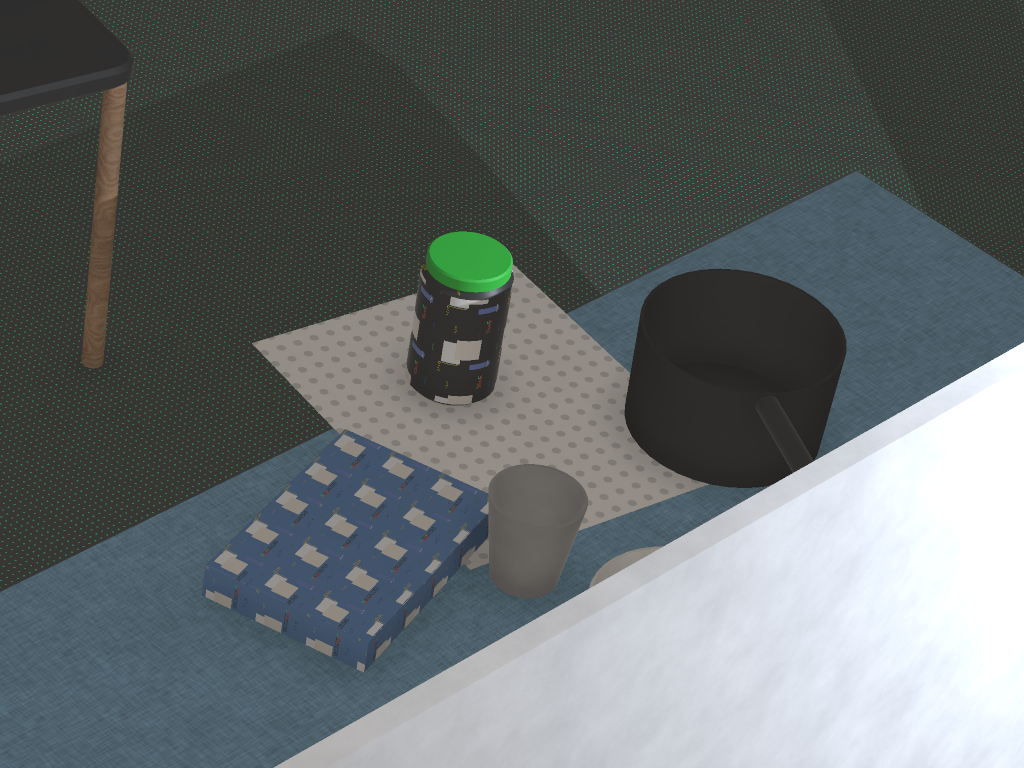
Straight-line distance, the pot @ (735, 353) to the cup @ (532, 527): 1.5 ft.
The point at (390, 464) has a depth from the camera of 10.4 ft.
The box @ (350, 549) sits 10.1 ft from the camera.
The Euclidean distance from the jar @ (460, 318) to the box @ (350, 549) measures 1.0 ft.
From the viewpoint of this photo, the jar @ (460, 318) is 10.7 ft away.
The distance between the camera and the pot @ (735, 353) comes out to 11.2 ft.
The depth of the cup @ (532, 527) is 10.0 ft.
